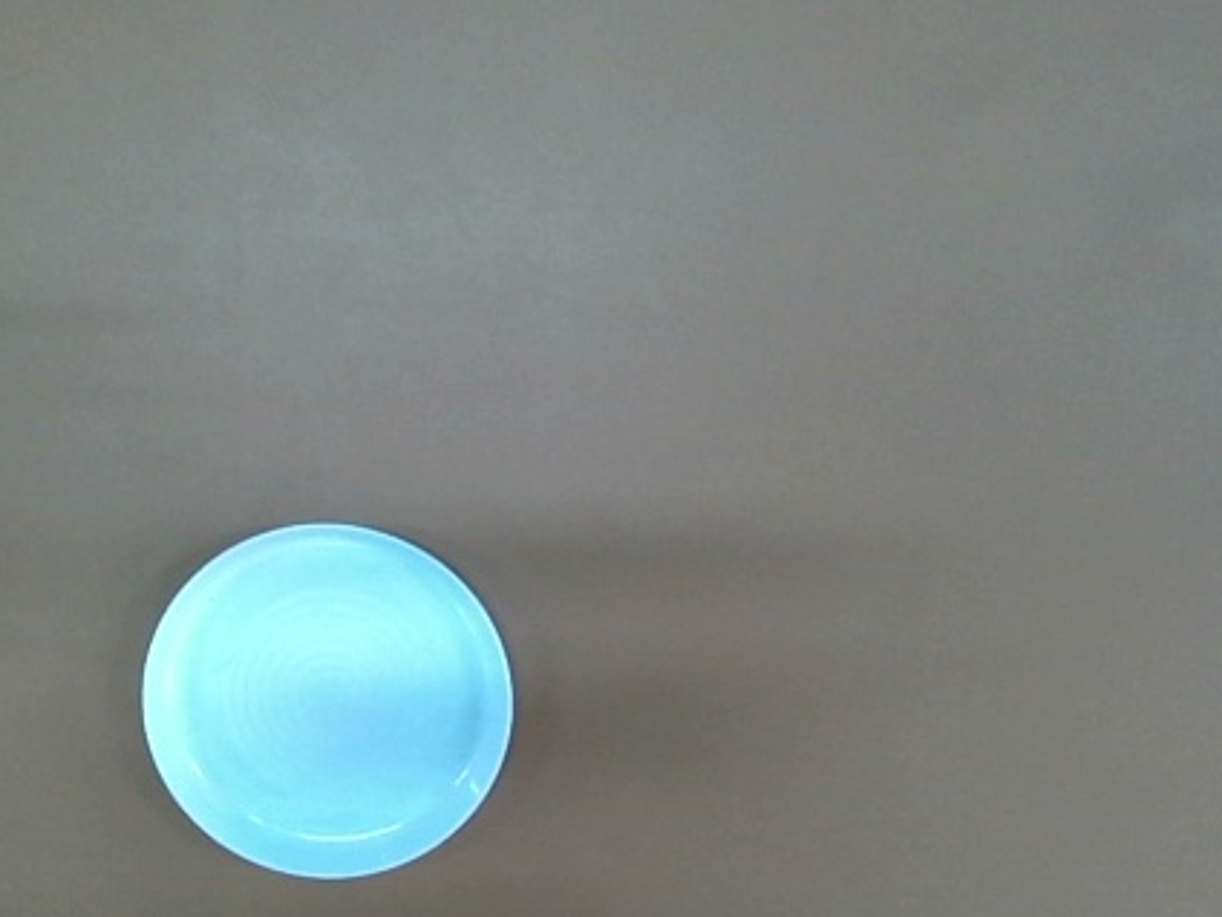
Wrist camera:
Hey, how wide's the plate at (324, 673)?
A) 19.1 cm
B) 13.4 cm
A)
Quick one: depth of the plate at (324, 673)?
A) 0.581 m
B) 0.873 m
A)
